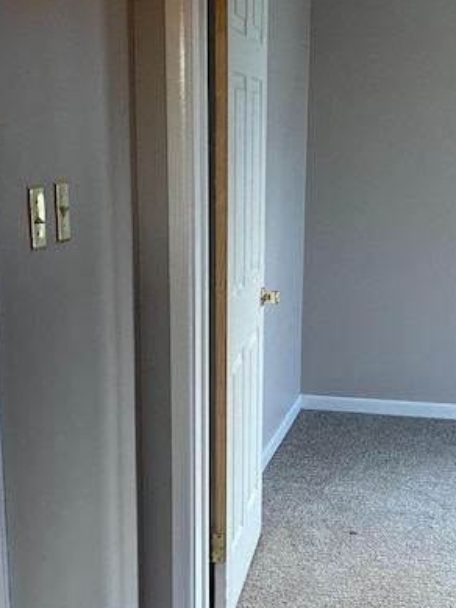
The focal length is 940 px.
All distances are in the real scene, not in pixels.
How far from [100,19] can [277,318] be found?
2.50 meters

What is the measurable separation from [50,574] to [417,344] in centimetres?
339

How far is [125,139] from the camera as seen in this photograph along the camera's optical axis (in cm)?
239

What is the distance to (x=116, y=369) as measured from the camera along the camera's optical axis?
93.4 inches

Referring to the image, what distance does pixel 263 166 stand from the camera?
10.7 feet

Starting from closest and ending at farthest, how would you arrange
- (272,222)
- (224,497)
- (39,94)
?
1. (39,94)
2. (224,497)
3. (272,222)

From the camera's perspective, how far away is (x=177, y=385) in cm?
252

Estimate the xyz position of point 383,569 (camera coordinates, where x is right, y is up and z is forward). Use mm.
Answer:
(558, -951, 3269)

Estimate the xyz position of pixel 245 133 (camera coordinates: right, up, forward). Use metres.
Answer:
(0.06, 0.51, 2.93)

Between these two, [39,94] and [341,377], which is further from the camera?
[341,377]

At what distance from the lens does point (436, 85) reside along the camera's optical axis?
485 centimetres

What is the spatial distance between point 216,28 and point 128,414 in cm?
104

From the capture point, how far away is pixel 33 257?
190 centimetres

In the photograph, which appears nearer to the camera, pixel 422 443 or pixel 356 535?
pixel 356 535

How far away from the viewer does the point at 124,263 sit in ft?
7.86

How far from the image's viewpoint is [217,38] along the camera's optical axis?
2574 millimetres

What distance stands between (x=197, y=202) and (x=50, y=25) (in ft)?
2.10

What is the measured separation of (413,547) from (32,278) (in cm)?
215

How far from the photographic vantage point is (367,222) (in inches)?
197

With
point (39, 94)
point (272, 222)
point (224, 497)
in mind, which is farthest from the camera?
point (272, 222)

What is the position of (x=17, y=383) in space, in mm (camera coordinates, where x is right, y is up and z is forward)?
(-409, -157, 1836)

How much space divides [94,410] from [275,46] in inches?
93.1
